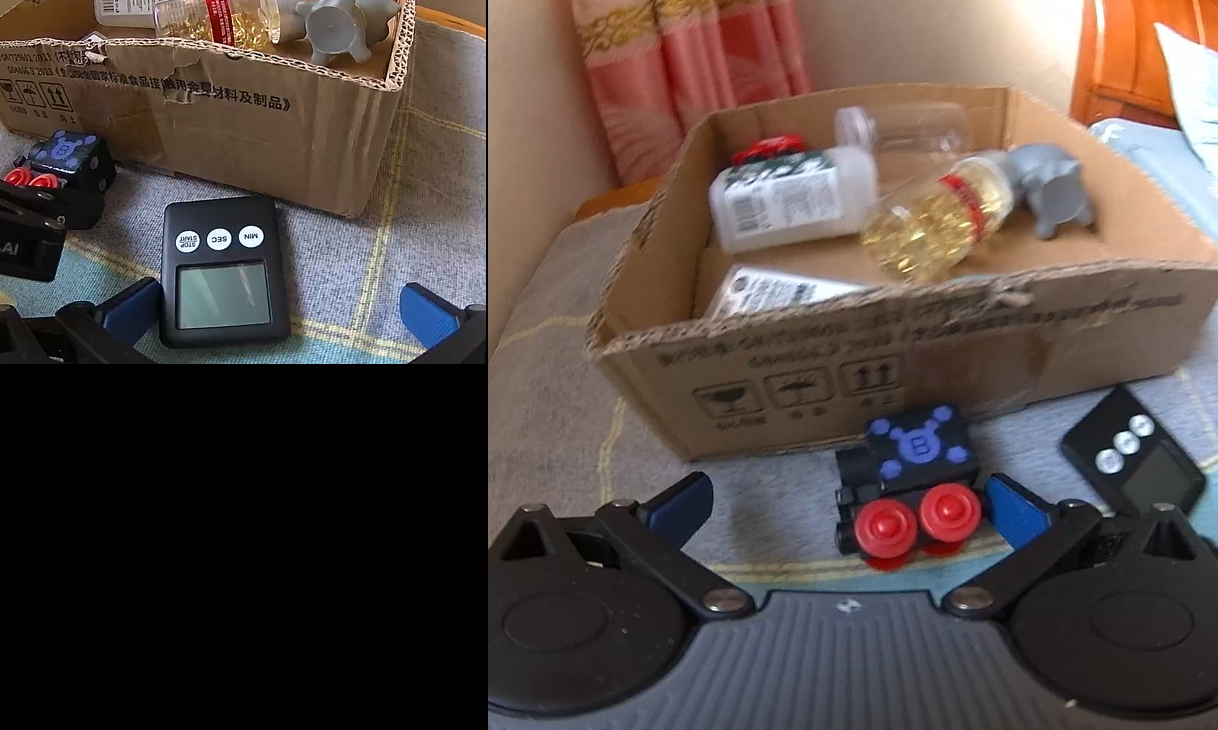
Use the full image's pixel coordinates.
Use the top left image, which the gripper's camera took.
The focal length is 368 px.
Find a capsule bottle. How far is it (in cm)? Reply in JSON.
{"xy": [215, 19], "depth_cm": 19.0}
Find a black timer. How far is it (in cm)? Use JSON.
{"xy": [221, 270], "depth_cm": 14.9}
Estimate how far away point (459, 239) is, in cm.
16.9
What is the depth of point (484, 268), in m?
0.160
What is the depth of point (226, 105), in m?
0.135
